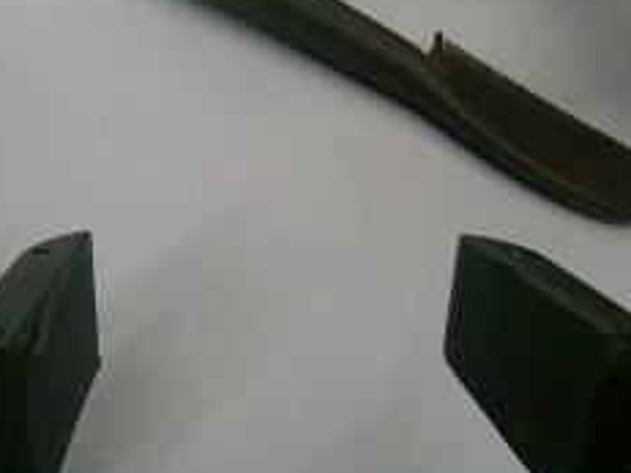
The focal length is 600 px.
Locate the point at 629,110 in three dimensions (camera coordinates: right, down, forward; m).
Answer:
(0.144, -0.058, 0.308)

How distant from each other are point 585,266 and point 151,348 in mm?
167

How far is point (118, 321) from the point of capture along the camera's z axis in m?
0.14

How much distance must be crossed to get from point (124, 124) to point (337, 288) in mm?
78

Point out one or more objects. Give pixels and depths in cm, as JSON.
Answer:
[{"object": "comb", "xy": [454, 91], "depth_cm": 23.0}]

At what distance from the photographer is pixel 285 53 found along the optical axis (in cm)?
21.6

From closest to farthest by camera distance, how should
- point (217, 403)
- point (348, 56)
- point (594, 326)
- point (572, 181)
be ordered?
point (594, 326)
point (217, 403)
point (348, 56)
point (572, 181)

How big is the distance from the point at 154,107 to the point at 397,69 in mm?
90

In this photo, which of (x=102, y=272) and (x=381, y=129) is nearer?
(x=102, y=272)

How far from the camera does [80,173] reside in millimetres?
153

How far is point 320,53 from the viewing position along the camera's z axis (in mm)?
218

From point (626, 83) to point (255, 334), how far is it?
253mm

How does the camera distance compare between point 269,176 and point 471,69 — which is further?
point 471,69

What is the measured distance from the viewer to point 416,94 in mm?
226

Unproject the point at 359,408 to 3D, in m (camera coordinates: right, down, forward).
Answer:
(0.011, 0.045, 0.158)

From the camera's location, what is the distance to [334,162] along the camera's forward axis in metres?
0.20

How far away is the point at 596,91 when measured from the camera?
0.996 feet

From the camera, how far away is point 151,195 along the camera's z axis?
0.16 m
